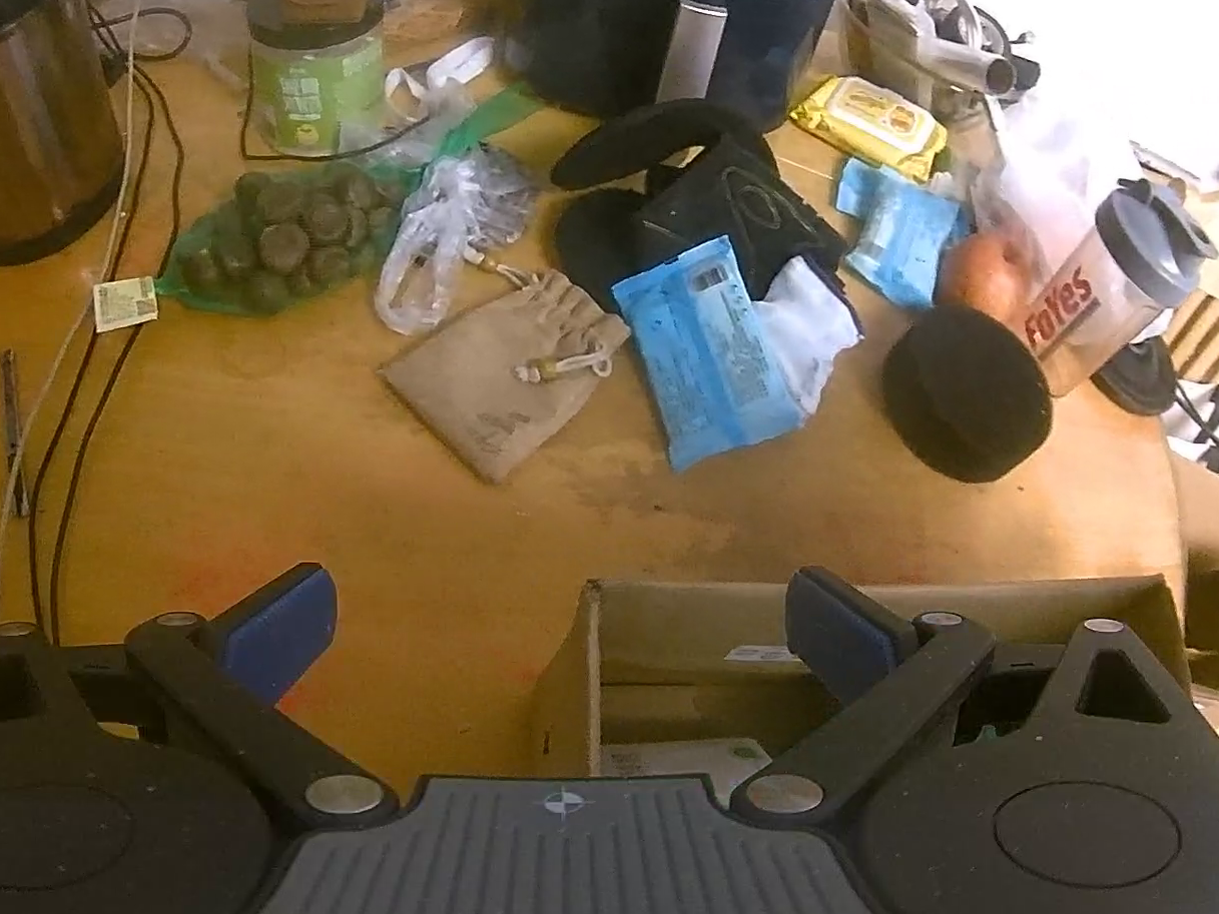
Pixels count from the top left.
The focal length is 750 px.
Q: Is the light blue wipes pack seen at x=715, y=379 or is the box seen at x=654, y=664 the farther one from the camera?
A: The light blue wipes pack
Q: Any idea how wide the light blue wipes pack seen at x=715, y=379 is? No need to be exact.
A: ~7 cm
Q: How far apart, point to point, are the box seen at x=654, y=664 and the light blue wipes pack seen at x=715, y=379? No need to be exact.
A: ~19 cm
